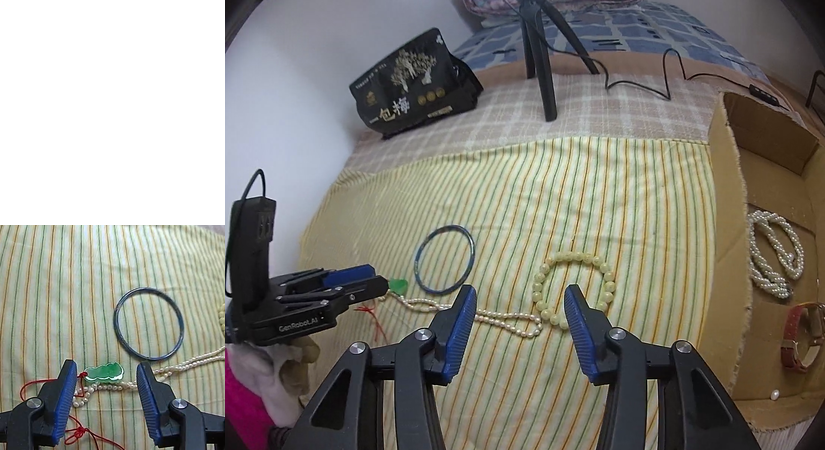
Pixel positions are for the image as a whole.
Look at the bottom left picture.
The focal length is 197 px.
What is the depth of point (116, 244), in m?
0.19
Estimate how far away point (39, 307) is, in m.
0.15
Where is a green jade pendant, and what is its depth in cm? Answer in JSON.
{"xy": [104, 372], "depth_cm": 14.6}
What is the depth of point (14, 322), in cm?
14.0
